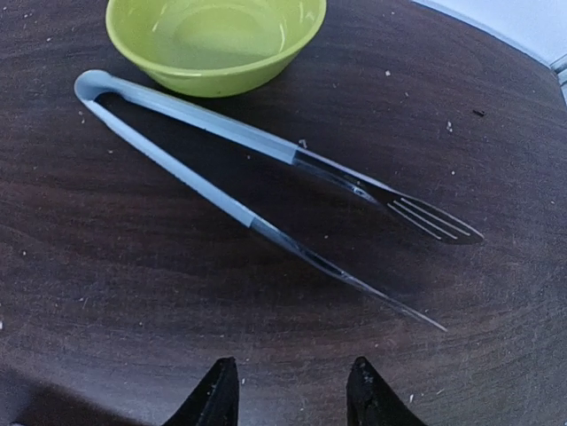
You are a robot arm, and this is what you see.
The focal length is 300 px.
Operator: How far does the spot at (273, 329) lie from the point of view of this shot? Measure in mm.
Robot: 150 mm.
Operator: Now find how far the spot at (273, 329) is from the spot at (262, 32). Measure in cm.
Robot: 17.5 cm.
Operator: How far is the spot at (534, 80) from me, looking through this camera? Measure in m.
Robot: 0.236 m.
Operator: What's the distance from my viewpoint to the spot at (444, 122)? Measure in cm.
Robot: 19.3 cm.
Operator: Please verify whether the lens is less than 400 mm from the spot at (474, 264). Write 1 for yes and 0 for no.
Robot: 1
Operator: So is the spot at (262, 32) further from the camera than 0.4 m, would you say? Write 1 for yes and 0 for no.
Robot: 0
